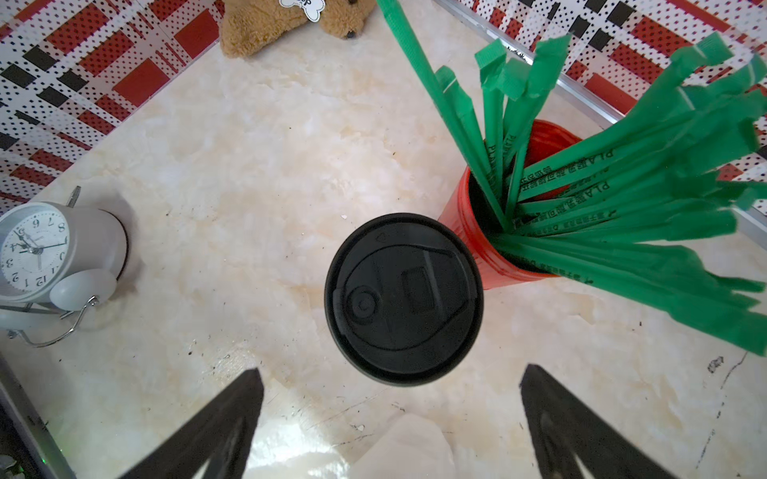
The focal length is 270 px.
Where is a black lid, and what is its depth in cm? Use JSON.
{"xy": [403, 285], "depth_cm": 14.0}
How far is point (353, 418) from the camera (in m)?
0.291
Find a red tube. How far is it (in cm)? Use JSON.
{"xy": [552, 138], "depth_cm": 20.3}
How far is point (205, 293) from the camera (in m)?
0.324
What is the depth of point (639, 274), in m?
0.128
